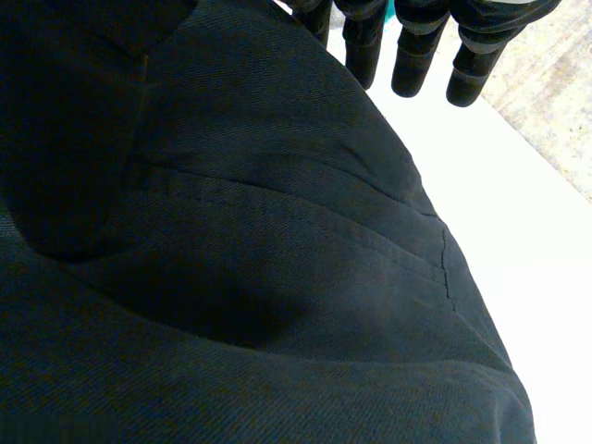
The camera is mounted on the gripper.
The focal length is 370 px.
Let me know the depth of point (x=525, y=115). A rough figure will do. Reply in plain English.
Answer:
Close to 626 mm.
Tell which is farther away: point (x=486, y=90) or point (x=589, y=209). Reply in plain English.
Answer:
Point (x=486, y=90) is the more distant one.
Distance from camera to point (x=574, y=30): does it exceed 200 mm?
Answer:
yep
Range to point (x=553, y=28)? A rough figure will do. Reply in plain English.
Answer:
Its depth is about 578 mm.
Please tell me the depth of point (x=534, y=147) as seen from the camera. A rough figure will do. Reply in plain English.
Answer:
I'd say 624 mm.
Can you tell if point (x=539, y=82) is more than 800 mm away from the camera?
Answer:
nope
